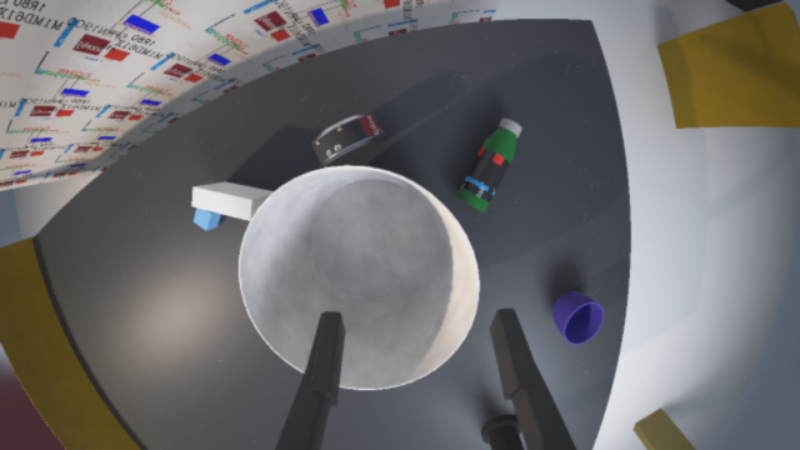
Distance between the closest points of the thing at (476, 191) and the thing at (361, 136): 0.116 meters
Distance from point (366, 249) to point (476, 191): 0.171 meters
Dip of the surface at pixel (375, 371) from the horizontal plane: 88°
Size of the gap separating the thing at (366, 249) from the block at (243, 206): 0.046 meters
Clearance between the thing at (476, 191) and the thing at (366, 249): 0.033 meters
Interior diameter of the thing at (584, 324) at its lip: 0.073 meters
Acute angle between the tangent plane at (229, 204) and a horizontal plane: 0°
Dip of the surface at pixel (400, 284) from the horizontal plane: 0°
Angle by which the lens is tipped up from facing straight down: 12°
